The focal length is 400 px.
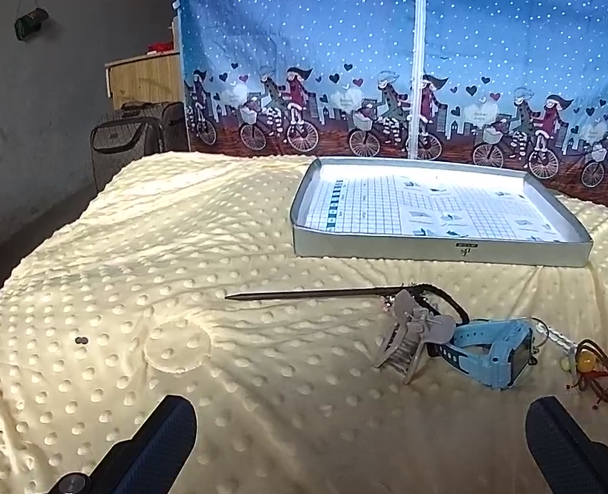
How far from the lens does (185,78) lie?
1251 millimetres

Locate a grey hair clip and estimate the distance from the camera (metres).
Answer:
(407,335), 0.278 metres

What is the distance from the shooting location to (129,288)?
1.060ft

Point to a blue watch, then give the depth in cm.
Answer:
[490,347], 24.6 cm

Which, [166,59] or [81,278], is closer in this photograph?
[81,278]

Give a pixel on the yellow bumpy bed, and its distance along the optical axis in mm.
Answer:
[304,483], 164 mm

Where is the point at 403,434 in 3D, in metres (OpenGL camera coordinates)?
(0.058, -0.112, -0.212)

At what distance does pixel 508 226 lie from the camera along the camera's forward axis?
467 mm

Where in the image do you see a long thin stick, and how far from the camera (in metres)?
[316,294], 0.340 metres

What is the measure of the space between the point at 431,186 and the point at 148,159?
51.3 cm

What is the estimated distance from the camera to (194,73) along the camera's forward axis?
48.12 inches

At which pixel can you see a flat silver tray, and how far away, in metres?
(439, 247), 0.395 metres

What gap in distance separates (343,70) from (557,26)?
626mm

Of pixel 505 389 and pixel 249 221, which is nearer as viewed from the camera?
pixel 505 389

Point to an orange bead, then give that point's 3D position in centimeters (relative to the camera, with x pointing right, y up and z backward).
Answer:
(587,361), at (22.1, -8.7, -24.5)

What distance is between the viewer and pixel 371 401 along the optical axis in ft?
0.778

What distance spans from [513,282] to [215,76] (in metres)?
1.137

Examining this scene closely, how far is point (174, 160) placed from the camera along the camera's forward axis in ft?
2.304

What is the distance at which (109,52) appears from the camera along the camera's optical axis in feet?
7.370

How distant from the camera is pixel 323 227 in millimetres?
477

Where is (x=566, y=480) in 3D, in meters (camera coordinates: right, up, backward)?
(0.059, -0.053, -0.064)

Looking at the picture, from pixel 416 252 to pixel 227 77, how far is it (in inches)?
40.21

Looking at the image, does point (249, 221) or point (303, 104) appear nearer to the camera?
point (249, 221)
